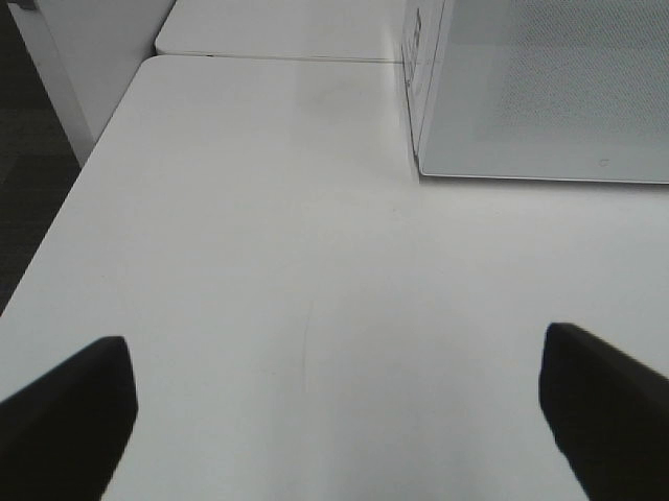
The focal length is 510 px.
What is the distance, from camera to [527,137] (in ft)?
1.599

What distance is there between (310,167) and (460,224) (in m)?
0.168

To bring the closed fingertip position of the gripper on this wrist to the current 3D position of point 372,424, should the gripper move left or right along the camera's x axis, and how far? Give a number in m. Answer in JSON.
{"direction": "right", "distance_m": 0.028}

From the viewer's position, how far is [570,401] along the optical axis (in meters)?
0.108

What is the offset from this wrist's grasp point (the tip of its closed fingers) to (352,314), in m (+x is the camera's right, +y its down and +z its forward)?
(0.017, 0.041, 0.308)

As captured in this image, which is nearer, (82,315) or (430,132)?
(82,315)

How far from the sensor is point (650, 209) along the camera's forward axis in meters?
0.516

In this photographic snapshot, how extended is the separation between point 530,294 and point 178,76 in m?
0.497

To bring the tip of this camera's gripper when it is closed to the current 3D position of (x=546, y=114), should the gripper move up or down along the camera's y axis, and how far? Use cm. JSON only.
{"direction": "up", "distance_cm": 13.4}

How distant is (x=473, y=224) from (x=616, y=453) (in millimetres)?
416

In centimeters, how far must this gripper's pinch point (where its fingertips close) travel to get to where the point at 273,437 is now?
26.9

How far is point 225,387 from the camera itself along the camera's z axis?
0.385 meters

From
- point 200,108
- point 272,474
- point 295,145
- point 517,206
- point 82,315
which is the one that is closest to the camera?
point 272,474

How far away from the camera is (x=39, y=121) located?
1832 mm

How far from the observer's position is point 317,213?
1.665 feet

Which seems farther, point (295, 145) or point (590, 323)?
point (295, 145)

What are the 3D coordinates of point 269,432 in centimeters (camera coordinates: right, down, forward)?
(-4.4, 14.4, 36.3)

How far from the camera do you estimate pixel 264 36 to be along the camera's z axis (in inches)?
29.09

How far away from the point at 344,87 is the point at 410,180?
0.606 ft

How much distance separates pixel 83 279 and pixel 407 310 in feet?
0.917

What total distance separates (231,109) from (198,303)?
278 mm

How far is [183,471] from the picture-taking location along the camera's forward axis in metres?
0.345

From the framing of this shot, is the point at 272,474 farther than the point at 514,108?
No

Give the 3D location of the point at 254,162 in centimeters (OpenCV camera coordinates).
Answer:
(-8.4, -7.1, 55.7)

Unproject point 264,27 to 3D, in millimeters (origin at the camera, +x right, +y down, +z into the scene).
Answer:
(-98, -292, 755)

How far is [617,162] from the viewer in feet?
1.666

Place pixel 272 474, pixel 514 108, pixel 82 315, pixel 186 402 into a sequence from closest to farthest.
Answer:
pixel 272 474 → pixel 186 402 → pixel 82 315 → pixel 514 108
